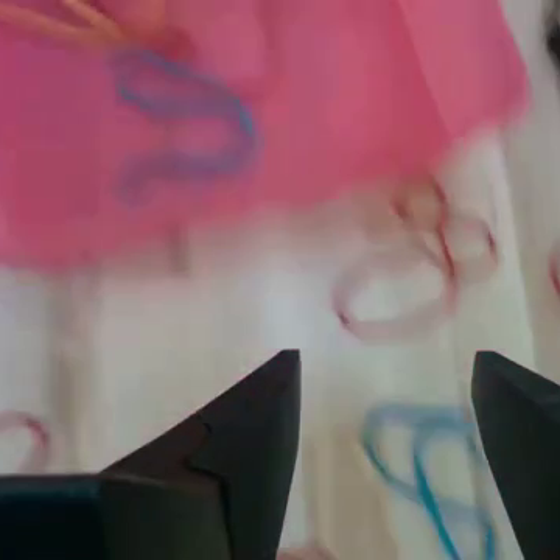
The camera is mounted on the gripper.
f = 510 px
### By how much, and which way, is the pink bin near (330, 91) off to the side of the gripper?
Left: 1.8 centimetres

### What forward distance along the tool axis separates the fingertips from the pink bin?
19.8 centimetres

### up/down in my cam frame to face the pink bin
Up

